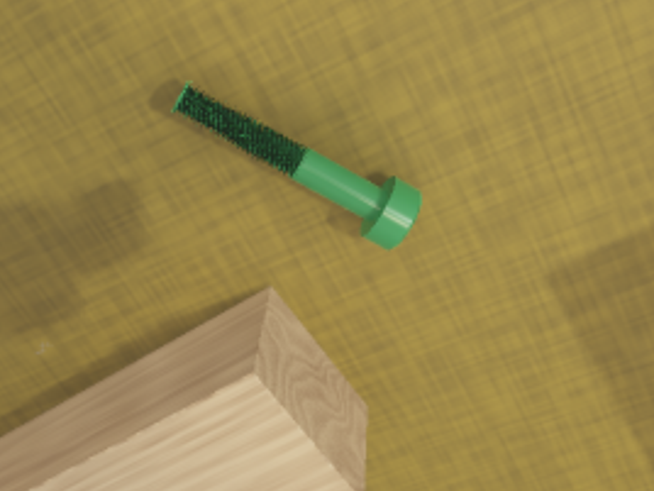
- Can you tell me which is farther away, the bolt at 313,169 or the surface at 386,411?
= surface at 386,411
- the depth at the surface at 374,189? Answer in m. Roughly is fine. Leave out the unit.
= 0.21
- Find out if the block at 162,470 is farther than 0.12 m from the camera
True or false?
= true
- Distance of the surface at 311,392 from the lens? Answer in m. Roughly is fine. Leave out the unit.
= 0.22
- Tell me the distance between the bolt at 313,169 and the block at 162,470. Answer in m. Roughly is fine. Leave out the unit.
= 0.08
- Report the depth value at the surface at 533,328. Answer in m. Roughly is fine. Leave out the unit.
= 0.24
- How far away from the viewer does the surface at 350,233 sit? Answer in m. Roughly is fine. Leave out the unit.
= 0.23
